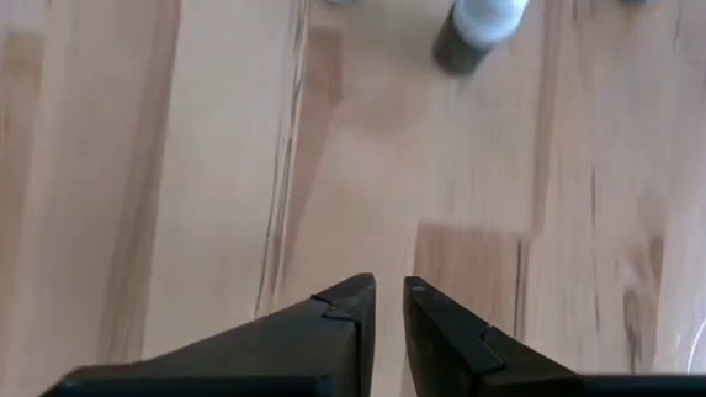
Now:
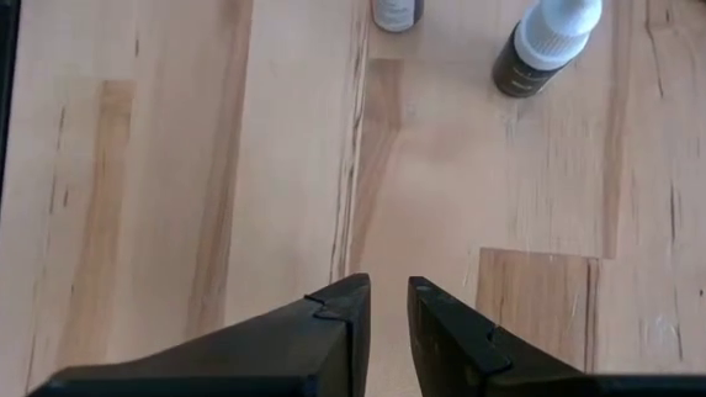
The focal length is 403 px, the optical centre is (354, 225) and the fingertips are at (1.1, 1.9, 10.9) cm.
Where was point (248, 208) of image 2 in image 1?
[177, 187]
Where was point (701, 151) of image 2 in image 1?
[618, 137]
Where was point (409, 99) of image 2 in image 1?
[350, 71]
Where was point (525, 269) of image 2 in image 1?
[461, 244]
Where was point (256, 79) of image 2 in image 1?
[189, 40]
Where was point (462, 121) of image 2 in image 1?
[402, 97]
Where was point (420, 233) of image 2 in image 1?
[359, 209]
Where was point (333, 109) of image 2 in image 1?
[272, 74]
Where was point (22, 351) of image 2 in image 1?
out of view
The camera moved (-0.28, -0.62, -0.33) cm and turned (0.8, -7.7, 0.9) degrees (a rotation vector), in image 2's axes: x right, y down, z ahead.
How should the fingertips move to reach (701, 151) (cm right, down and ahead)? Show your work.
Same point in image 1: (618, 137)
Lens distortion: small
Corrected for the turn = (618, 137) rotated by (-0.8, 7.7, -0.9) degrees = (701, 129)
Disparity in y = 129 - 151 = -22 px
Pixels from centre = 129 - 225 = -96 px
Depth = (focal length * move down - pixels from centre * move ahead) / disparity = (403 * (-0.62) - (-96) * (-0.33)) / (-22) = (-249.86 - 31.68) / (-22) = -281.54 / (-22) = 12.8 cm
Right of the camera ≈ 11.2 cm
Down from the camera ≈ -2.4 cm
Offset = (right, down, depth) - fingertips = (11.2, -2.4, 12.8) - (1.1, 1.9, 10.9) = (10.1, -4.3, 1.9) cm
Would closing now pinch that exact spot? no
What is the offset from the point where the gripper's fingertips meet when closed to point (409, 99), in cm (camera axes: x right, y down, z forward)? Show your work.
Same point in image 1: (350, 71)
Lens distortion: small
Corrected for the turn = (350, 71) rotated by (-0.8, 7.7, -0.9) degrees = (402, 76)
Disparity in y = 76 - 99 = -23 px
Pixels from centre = 76 - 225 = -149 px
Depth = (focal length * move down - pixels from centre * move ahead) / disparity = (403 * (-0.62) - (-149) * (-0.33)) / (-23) = (-249.86 - 49.17) / (-23) = -299.03 / (-23) = 13.0 cm
Right of the camera = (x - centre x) * depth / focal length = (409 - 354) * 13.0 / 403 = 1.8 cm
Down from the camera = (y - centre y) * depth / focal length = (99 - 225) * 13.0 / 403 = -4.1 cm
Offset = (right, down, depth) - fingertips = (1.8, -4.1, 13.0) - (1.1, 1.9, 10.9) = (0.7, -6.0, 2.1) cm
Would closing now pinch that exact spot? no
